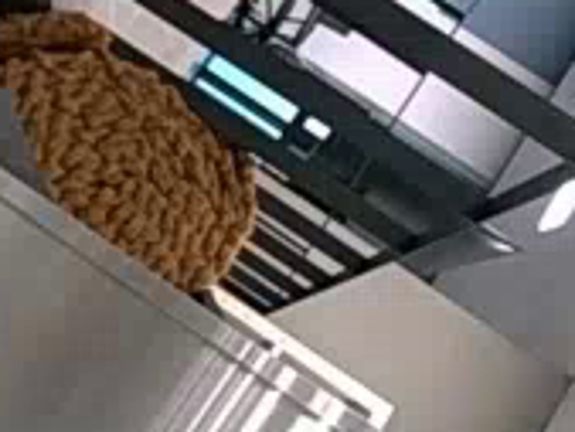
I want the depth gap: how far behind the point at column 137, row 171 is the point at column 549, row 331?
2.85 m
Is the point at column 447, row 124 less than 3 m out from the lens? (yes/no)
no
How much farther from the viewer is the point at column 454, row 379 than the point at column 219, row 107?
2.34 m
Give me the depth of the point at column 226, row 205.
1.21 m
